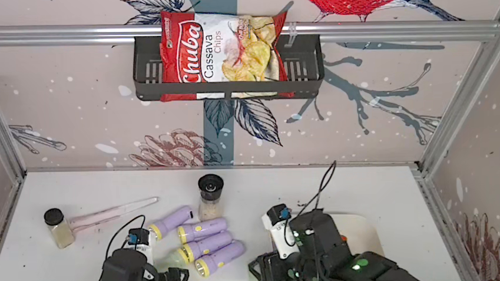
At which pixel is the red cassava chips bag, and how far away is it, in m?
(195, 47), 0.886 m
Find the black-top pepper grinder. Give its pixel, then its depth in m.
(210, 185), 1.038 m
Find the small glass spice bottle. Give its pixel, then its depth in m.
(54, 218), 1.000 m
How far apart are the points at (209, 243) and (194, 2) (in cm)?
54.5
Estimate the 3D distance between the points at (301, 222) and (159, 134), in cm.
64.2
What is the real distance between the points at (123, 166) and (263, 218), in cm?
61.3
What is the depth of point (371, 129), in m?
1.199
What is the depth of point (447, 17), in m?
0.950
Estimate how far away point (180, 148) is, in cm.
123.3
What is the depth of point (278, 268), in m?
0.749
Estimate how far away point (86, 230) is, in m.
1.099
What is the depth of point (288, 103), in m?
1.132
